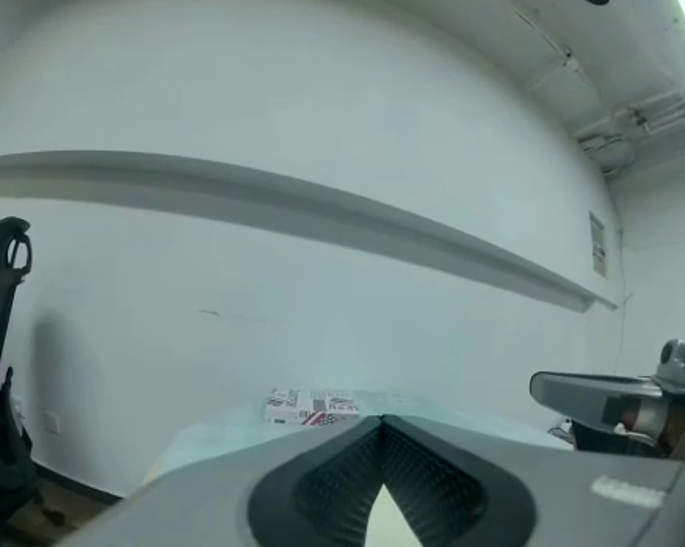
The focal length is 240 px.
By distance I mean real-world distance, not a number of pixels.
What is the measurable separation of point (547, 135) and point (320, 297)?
209.3 centimetres

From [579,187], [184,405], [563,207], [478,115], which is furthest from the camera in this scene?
[579,187]

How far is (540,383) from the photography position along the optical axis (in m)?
0.142

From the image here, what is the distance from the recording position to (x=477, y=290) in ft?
3.693

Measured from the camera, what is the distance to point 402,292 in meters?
1.014

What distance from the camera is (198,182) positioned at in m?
0.875

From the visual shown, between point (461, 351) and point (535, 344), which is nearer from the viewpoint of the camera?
point (461, 351)

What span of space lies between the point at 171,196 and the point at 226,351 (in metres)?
0.645

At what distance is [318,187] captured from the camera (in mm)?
853

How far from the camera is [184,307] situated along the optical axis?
0.797 metres

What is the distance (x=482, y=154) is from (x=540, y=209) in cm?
52.9

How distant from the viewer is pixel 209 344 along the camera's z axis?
797 mm

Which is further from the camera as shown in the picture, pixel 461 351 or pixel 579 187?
pixel 579 187

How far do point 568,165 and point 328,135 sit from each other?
1.983 metres

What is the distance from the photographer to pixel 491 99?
46.46 inches

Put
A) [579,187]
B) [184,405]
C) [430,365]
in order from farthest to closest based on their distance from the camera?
[579,187] > [430,365] > [184,405]

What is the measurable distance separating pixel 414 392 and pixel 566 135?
2.569 metres

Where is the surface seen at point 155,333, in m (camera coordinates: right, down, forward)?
(-0.699, 0.200, 0.756)

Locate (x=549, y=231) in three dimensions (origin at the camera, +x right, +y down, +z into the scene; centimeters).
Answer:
(126.3, -30.4, 115.0)

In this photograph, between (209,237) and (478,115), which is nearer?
(209,237)

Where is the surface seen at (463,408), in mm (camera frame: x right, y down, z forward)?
(619, 694, 1001)

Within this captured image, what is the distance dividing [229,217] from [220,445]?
778mm

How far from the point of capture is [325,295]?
3.053 feet
